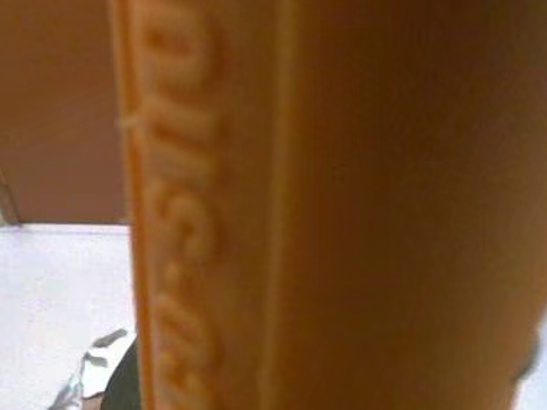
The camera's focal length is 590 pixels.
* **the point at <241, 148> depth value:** 4.8 centimeters
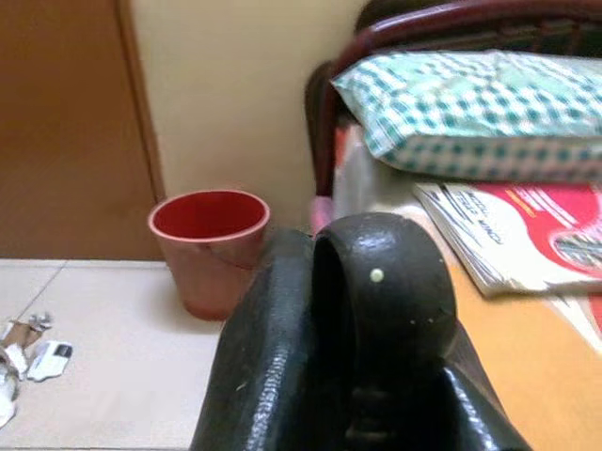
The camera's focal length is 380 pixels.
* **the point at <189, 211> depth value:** 109.3 centimeters
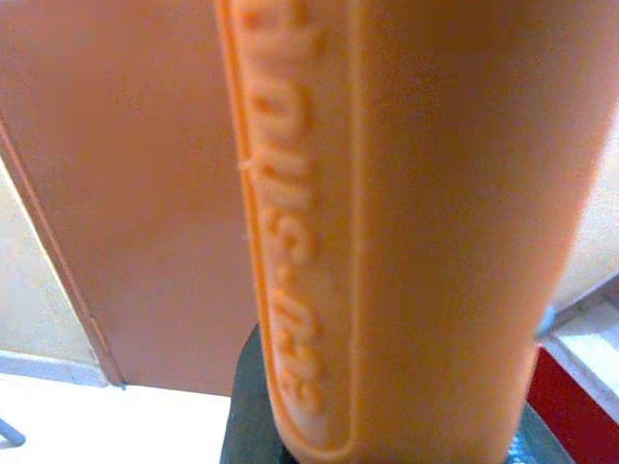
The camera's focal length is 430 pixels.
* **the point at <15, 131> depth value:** 74.8 centimeters
